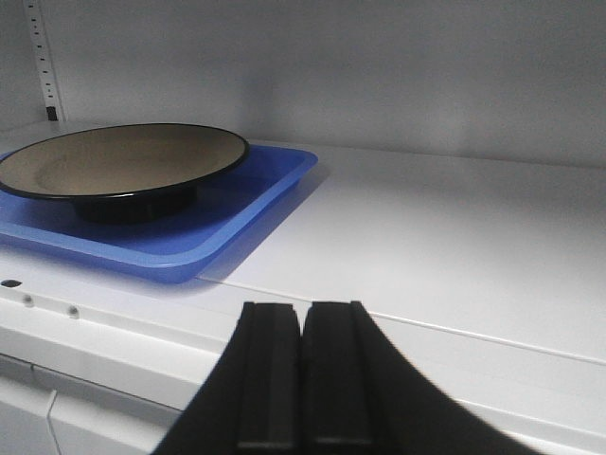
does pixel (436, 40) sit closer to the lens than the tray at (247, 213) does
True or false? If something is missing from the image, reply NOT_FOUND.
false

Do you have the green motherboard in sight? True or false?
false

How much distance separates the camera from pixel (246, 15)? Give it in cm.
62.8 cm

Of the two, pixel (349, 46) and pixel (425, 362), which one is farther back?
pixel (349, 46)

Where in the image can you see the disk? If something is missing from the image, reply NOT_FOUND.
(124, 156)

